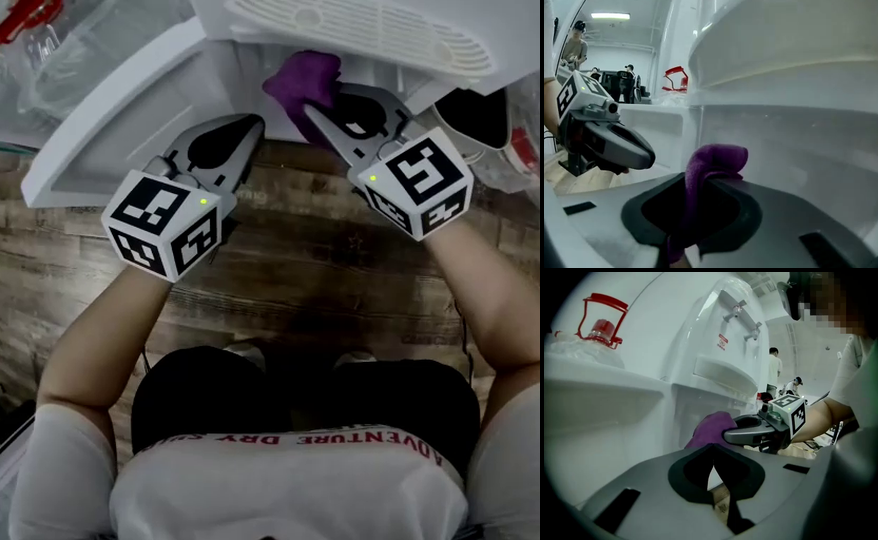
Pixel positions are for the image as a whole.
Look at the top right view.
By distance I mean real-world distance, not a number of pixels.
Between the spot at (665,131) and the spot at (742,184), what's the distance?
About 23.7 centimeters
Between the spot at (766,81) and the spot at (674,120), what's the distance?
About 22.9 centimeters
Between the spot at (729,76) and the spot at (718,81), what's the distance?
About 1.7 centimeters
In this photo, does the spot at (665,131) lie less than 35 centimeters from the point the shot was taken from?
Yes
